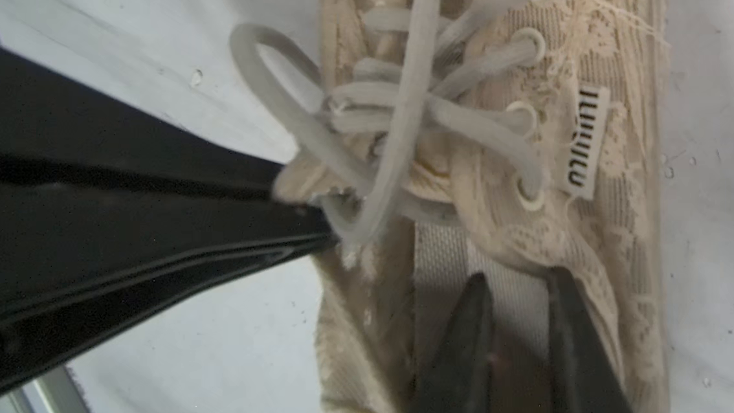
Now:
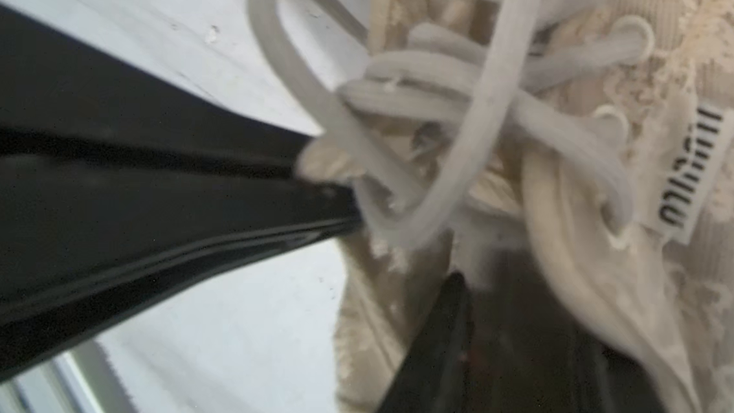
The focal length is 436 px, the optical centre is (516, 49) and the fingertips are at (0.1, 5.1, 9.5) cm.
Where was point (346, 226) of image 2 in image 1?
[318, 243]
